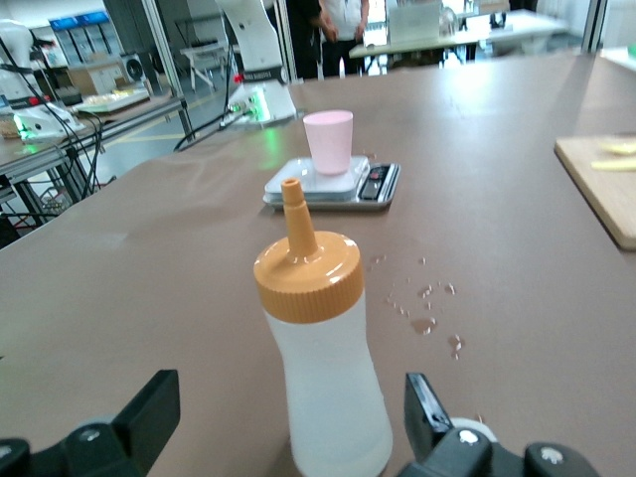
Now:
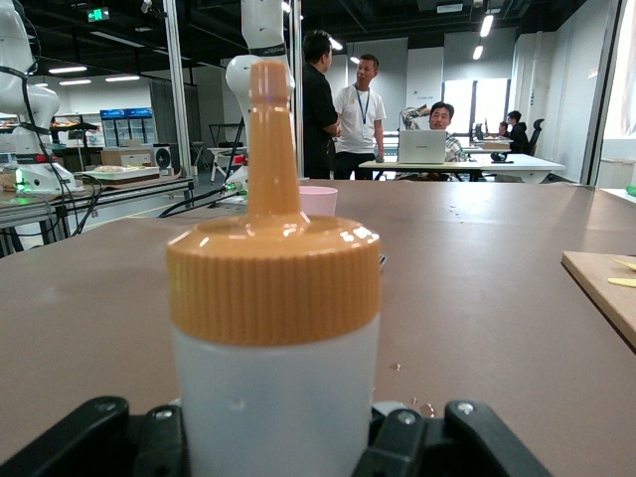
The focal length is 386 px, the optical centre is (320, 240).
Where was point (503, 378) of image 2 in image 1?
[502, 259]
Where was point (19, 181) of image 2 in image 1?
[20, 128]
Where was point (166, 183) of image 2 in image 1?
[159, 106]
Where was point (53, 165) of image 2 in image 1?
[48, 106]
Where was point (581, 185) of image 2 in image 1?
[582, 52]
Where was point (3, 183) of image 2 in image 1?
[2, 130]
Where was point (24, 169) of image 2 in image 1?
[21, 115]
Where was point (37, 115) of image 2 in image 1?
[14, 54]
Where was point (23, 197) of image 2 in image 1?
[30, 144]
